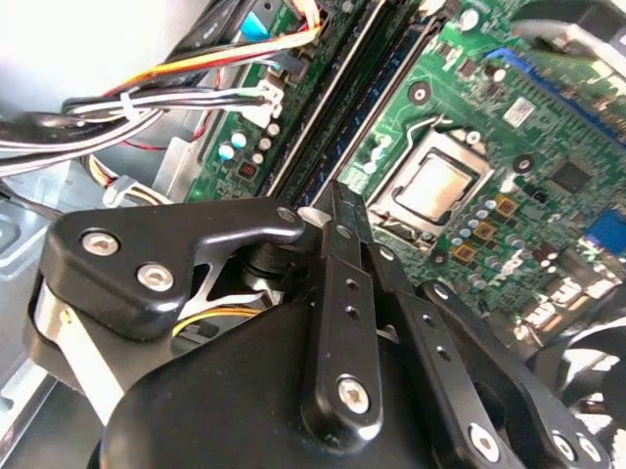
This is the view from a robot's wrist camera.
How far into the scene is the spot at pixel x=27, y=129, counting from the camera? Answer in metres. Answer in JSON. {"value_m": 0.133}
closer to camera: the spot at pixel x=86, y=25 or the spot at pixel x=278, y=354? Answer in JSON. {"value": "spot at pixel x=278, y=354"}
How far away from the viewer does the spot at pixel x=573, y=85 sit? Answer in metres. Answer in JSON. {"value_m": 0.161}
